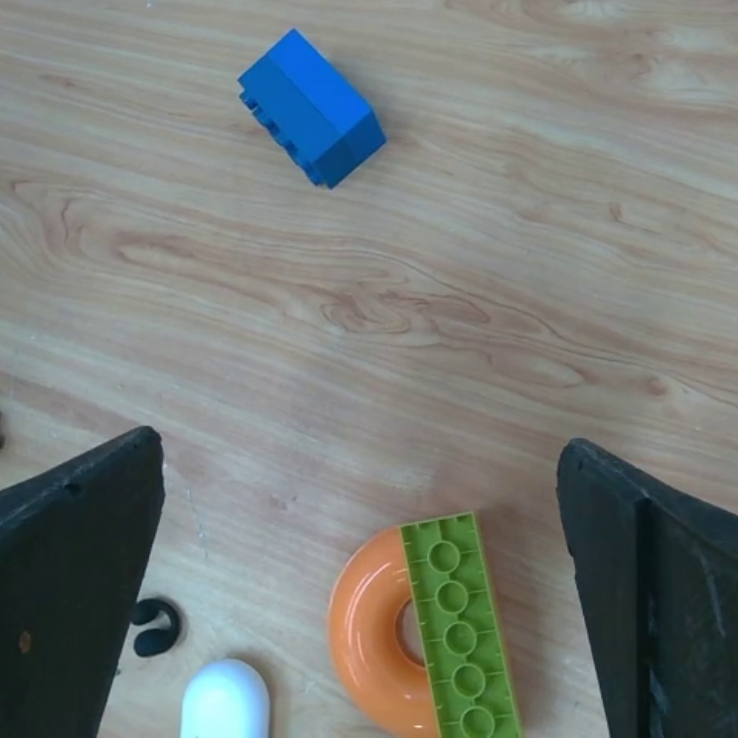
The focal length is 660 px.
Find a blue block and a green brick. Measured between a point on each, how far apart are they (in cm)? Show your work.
Blue block: pixel (308, 106), depth ≈ 31.5 cm
Green brick: pixel (471, 683), depth ≈ 25.8 cm
Offset across the image ≈ 25.8 cm
Depth offset = 31.5 − 25.8 = 5.7 cm
Straight-line distance = √(offset across the image² + depth offset²) = √(25.8² + 5.7²) = 26.4 cm
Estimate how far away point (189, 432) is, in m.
0.335
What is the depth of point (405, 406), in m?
0.314
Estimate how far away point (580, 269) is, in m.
0.308
